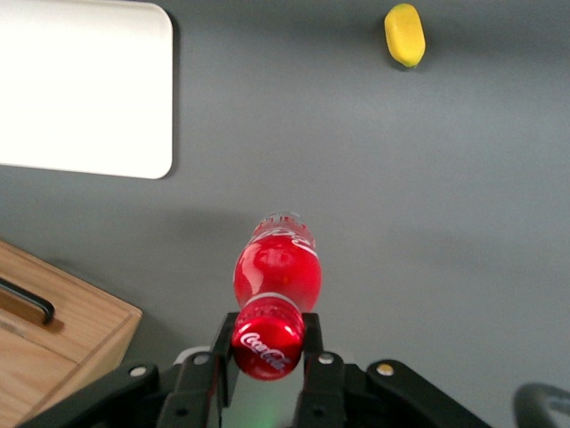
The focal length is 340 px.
Distance of the point at (136,234) relative to the cap seen at (268,339)? A rough figure will do. -> Somewhere around 21 in.
please estimate depth for the cap seen at (268,339)
A rough figure will do. -> Close to 5 in.
Please tell me the depth of the point at (484,93) as seen from the camera. A rough figure will do. -> It's about 21 in away.
What's the depth to the point at (360,33)? A rough figure will do. -> That's 20 in.
What's the depth to the point at (282,370)? A rough figure will do. -> Somewhere near 5 in.
What's the camera's distance to the point at (276,400)? A rough figure will do. -> I'd estimate 27 in.
Find the depth of the point at (57,127). A rough figure will do. -> It's about 22 in away.
What is the depth value of the point at (136,234)? A rough figure will do. -> 24 in, roughly.
